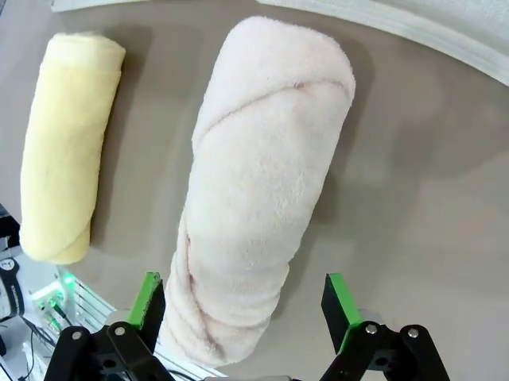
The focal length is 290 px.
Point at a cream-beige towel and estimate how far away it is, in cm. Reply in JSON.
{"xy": [262, 182], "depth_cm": 13.2}
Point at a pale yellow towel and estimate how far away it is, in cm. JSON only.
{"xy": [68, 143], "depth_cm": 20.0}
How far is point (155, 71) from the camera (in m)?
0.22
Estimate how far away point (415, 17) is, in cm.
13.5
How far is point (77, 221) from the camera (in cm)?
22.8
